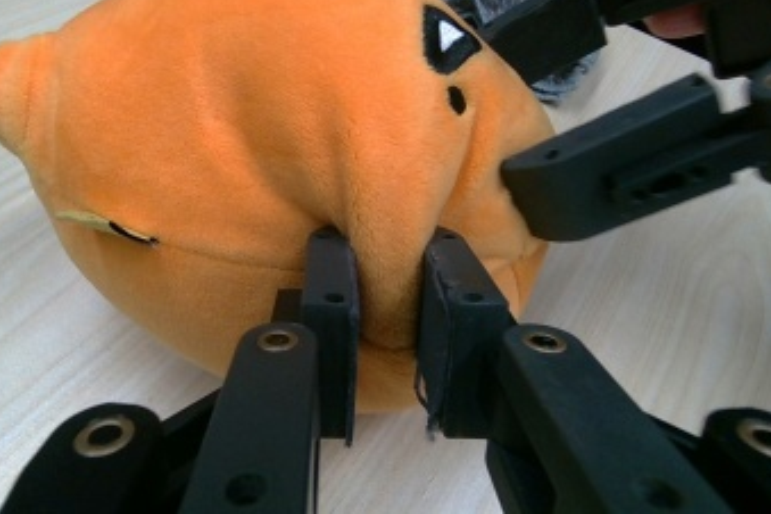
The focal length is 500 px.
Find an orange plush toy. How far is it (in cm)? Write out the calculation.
Pixel: (249, 108)
Opposite edges: (114, 301), (448, 9)
Size in pixels = sqrt((448 - 114)**2 + (301 - 9)**2) = 444 px
Real size ~ 9.2 cm
Depth = focal length * real size / size in pixels = 500 * 9.2 / 444 = 10.4 cm
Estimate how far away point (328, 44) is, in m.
0.10
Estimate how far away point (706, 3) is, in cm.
13.5
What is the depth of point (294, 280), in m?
0.10
